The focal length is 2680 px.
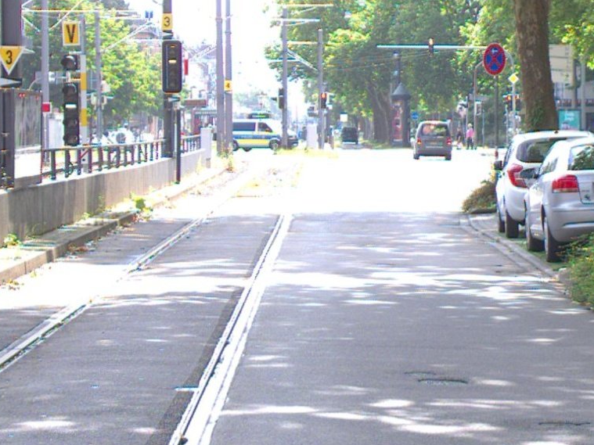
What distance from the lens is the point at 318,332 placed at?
2017cm

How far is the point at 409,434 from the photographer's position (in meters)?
13.6

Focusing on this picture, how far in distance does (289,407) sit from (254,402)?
0.20 meters

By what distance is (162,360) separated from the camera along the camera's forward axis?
1766cm

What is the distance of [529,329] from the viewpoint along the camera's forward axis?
20713 millimetres

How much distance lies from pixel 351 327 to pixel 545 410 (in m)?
5.64

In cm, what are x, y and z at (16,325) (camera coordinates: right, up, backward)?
(-218, -80, -2094)

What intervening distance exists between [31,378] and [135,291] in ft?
29.4

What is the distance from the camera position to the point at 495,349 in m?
19.0

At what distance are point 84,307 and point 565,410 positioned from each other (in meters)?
8.49

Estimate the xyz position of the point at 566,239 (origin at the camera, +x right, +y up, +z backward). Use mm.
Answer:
(3123, -198, -31075)

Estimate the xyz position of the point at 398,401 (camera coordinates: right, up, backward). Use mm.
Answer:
(578, -1010, -15210)

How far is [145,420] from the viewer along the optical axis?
1399 centimetres

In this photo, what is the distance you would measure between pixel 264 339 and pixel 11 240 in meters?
10.5

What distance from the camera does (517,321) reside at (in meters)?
21.6

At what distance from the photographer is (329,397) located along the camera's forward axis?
15.4 meters

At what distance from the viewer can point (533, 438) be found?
13.5 m
